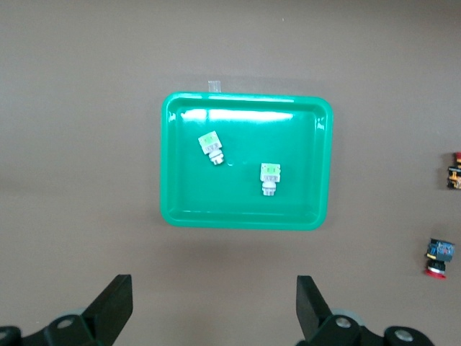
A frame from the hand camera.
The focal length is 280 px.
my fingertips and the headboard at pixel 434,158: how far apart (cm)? no headboard visible
At which pixel can you see a green tray, and how far away, in cm? 238,205, 58.1 cm
